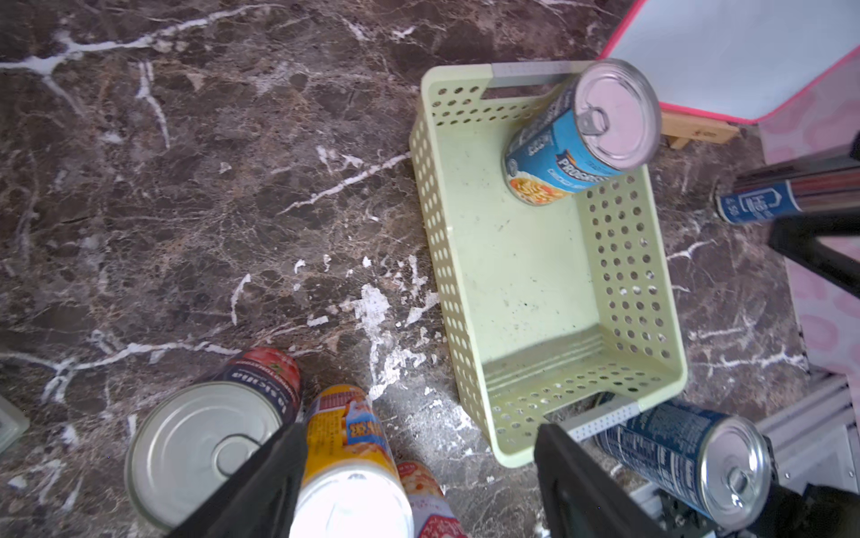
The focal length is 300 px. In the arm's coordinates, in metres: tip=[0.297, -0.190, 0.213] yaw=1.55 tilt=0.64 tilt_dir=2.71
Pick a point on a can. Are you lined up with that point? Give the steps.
Can: at (572, 154)
Where the gripper would land if lowered straight down: (360, 350)
Offset right in the picture: about 0.155 m
Offset up in the picture: about 0.152 m
Picture right, in the arm's axes = (cos(yaw), sin(yaw)) = (cos(1.55), sin(1.55)) = (0.021, 1.000)
Picture up, in the arm's axes = (-sin(yaw), cos(yaw)) = (-1.000, 0.021)
Move = offset right * picture right + offset up * picture up = 0.155 * (0.021, 1.000) + 0.152 * (-1.000, 0.021) = (-0.149, 0.158) m
Target = tip + move = (0.297, -0.190) + (-0.149, 0.158) = (0.148, -0.032) m
Length of the move = sqrt((-0.149)^2 + 0.158^2) = 0.217 m
Lined up (within 0.02 m)? 0.217 >= 0.02, so no
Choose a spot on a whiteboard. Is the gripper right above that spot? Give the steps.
Whiteboard: at (745, 47)
Where the gripper would land if lowered straight down: (360, 350)
Offset right in the picture: about 0.321 m
Offset up in the picture: about 0.252 m
Picture right, in the arm's axes = (cos(yaw), sin(yaw)) = (cos(1.55), sin(1.55)) = (0.021, 1.000)
Picture up, in the arm's axes = (-sin(yaw), cos(yaw)) = (-1.000, 0.021)
Move = offset right * picture right + offset up * picture up = 0.321 * (0.021, 1.000) + 0.252 * (-1.000, 0.021) = (-0.245, 0.326) m
Target = tip + move = (0.297, -0.190) + (-0.245, 0.326) = (0.052, 0.136) m
Length of the move = sqrt((-0.245)^2 + 0.326^2) = 0.408 m
Lined up (within 0.02 m)? 0.408 >= 0.02, so no
